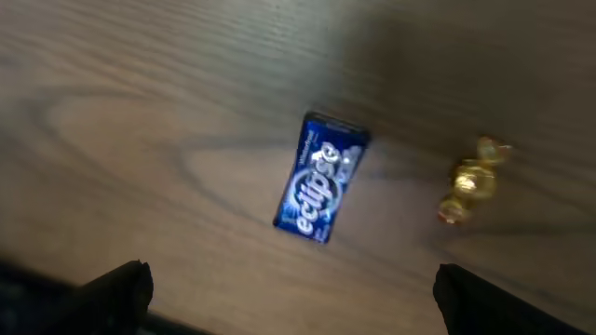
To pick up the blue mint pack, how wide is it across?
0.04 metres

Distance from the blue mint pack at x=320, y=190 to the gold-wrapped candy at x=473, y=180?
0.09 metres

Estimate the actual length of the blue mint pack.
0.08 metres

